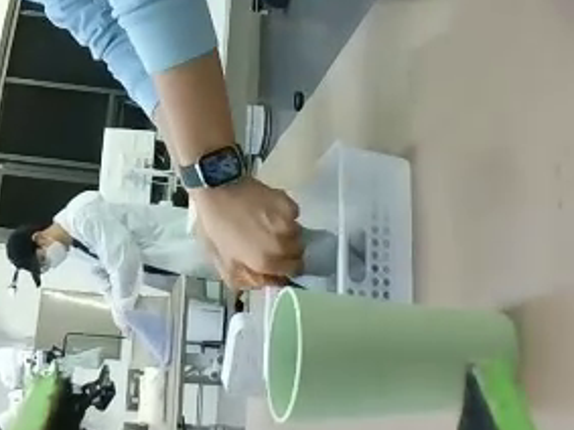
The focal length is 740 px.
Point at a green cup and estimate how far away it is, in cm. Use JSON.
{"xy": [343, 355], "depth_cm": 42.5}
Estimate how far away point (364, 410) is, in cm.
43.8
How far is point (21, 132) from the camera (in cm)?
587.8
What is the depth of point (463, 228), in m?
0.561
